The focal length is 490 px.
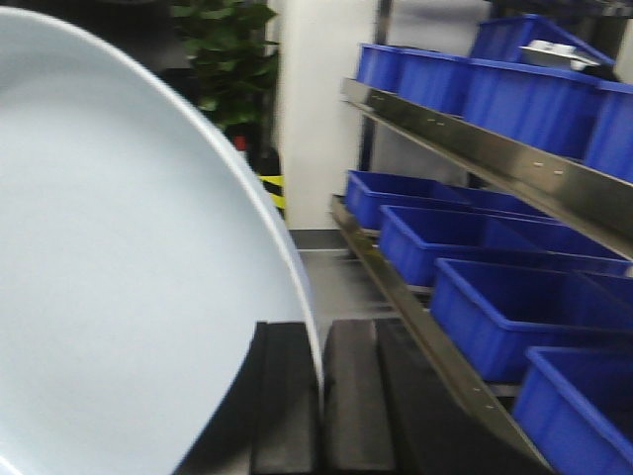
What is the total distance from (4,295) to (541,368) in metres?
1.059

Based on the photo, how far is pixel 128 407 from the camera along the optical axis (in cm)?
15.1

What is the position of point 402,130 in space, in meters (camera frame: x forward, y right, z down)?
(1.565, 0.276, -0.284)

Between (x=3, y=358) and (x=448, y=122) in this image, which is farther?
(x=448, y=122)

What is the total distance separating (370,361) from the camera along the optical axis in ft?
0.320

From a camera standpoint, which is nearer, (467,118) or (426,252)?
(467,118)

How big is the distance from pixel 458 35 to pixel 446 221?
93.8cm

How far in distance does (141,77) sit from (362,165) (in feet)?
7.374

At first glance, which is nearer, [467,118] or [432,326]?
[467,118]

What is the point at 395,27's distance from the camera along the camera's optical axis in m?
2.176

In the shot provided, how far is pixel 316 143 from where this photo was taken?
2345mm

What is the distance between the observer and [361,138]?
2326 millimetres

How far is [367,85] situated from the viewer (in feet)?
6.313

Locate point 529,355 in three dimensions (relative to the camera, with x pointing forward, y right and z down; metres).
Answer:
(1.037, 0.452, 0.291)

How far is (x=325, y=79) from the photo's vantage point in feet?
7.381

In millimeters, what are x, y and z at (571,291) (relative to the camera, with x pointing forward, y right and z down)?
(1426, 742, 213)

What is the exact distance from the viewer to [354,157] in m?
2.378

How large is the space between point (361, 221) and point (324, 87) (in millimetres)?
686

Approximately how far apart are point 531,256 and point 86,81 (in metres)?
1.614

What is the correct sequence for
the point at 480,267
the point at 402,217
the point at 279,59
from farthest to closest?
the point at 279,59 → the point at 402,217 → the point at 480,267

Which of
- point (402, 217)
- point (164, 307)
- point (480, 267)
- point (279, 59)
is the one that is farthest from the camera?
point (279, 59)

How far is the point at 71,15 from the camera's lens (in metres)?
0.238

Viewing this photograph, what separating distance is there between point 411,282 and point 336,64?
3.759ft
